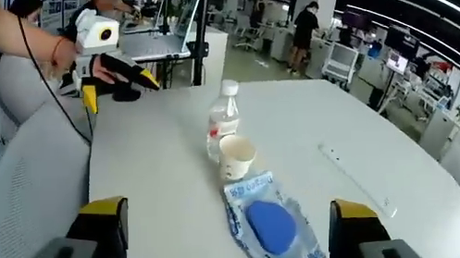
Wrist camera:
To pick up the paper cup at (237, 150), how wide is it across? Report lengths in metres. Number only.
0.061
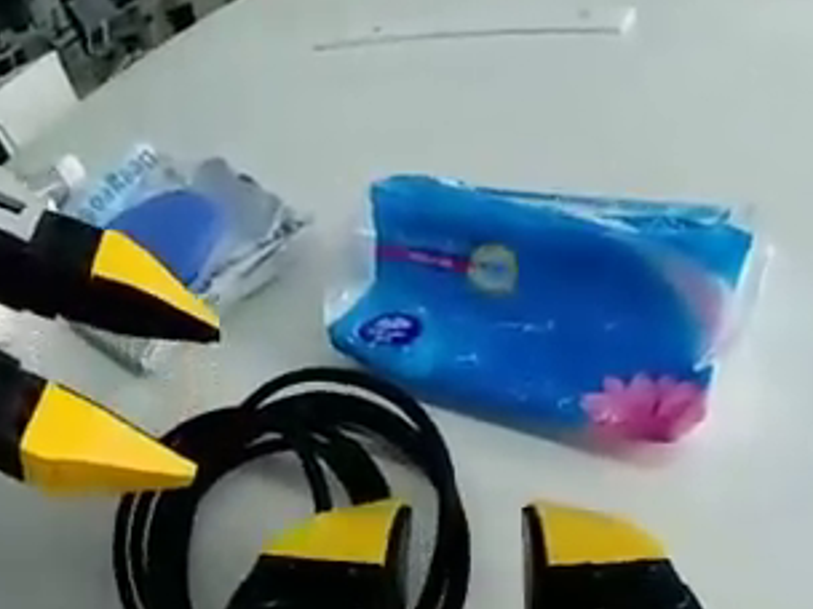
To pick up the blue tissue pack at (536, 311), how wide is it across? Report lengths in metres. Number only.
0.075
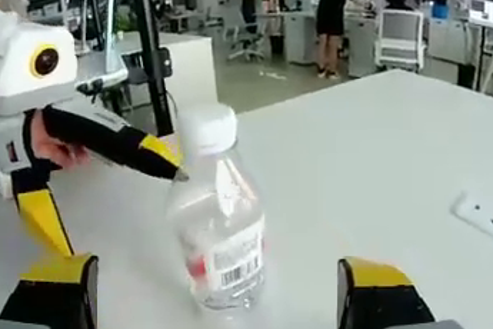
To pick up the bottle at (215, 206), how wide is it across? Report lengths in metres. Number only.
0.053
